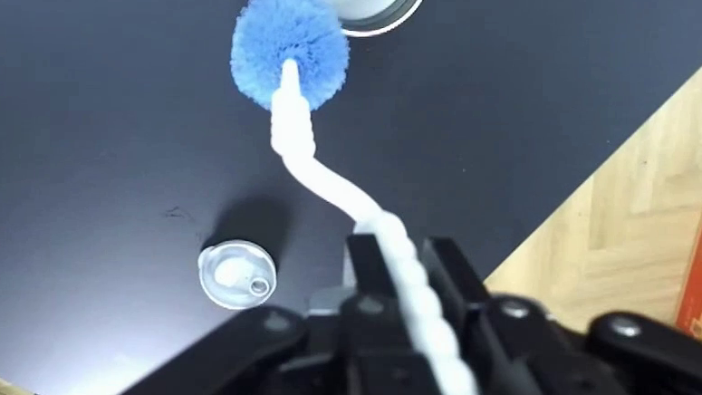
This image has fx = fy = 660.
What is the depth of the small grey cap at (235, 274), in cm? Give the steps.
True size ≈ 8.8 cm
Opposite edges: (200, 280), (275, 268)
Apparent size = √((275 − 200)² + (280 − 268)²) = 76 px
Distance from the camera = focal length × true size / apparent size = 660 × 8.8 / 76 = 76.4 cm
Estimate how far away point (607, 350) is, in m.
0.117
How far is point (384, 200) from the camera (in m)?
0.758
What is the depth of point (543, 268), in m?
1.720
